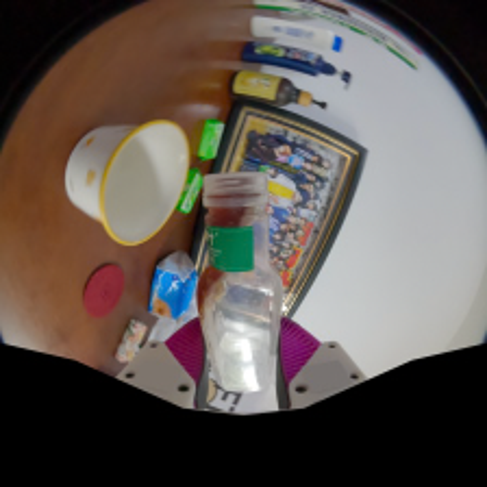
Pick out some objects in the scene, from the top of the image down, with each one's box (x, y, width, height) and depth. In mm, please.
1. framed group photo: [191, 102, 176, 215], 405 mm
2. white bucket: [65, 120, 124, 126], 135 mm
3. green small box: [198, 120, 26, 41], 309 mm
4. green small box: [176, 167, 26, 48], 327 mm
5. blue snack packet: [148, 252, 50, 68], 353 mm
6. red round coaster: [83, 265, 41, 52], 204 mm
7. small patterned packet: [115, 320, 33, 43], 294 mm

